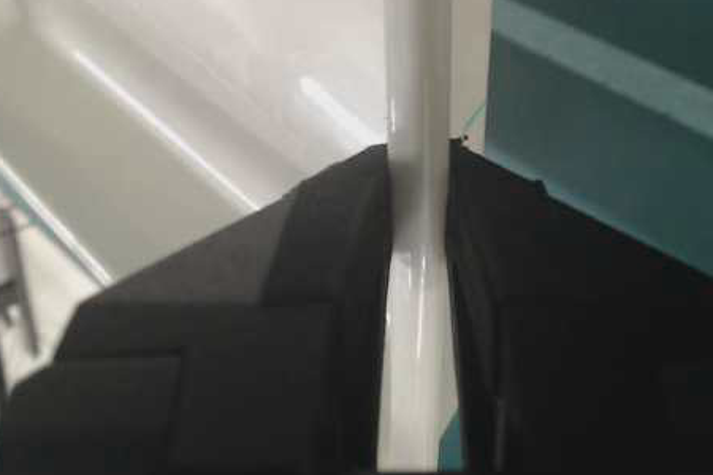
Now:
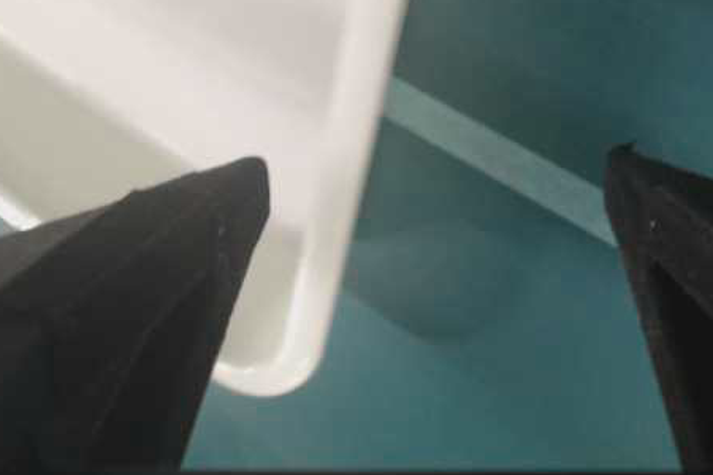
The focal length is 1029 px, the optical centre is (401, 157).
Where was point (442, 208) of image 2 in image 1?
[647, 172]
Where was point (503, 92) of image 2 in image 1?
[704, 51]
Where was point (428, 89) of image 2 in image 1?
[629, 54]
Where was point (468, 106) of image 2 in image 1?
[669, 68]
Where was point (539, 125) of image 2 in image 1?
out of view
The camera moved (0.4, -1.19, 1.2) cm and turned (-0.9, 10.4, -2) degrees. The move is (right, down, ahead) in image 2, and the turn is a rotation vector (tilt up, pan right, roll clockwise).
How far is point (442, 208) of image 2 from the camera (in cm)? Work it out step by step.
In image 1: (647, 172)
Lens distortion: small
Without the rotation = (647, 172) rotated by (0.9, -10.4, 2) degrees = (455, 161)
Parallax in y = 161 - 208 = -47 px
Pixels from centre = 161 - 157 = 4 px
Depth = (focal length * move down - pixels from centre * move ahead) / parallax = (1029 * (-1.19) - 4 * 1.2) / (-47) = (-1224.51 - 4.8) / (-47) = -1229.31 / (-47) = 26.2 cm
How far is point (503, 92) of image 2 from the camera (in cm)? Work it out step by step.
In image 1: (704, 51)
Lens distortion: small
Without the rotation = (704, 51) rotated by (0.9, -10.4, 2) degrees = (513, 46)
Parallax in y = 46 - 92 = -46 px
Pixels from centre = 46 - 157 = -111 px
Depth = (focal length * move down - pixels from centre * move ahead) / parallax = (1029 * (-1.19) - (-111) * 1.2) / (-46) = (-1224.51 - (-133.2)) / (-46) = -1091.31 / (-46) = 23.7 cm
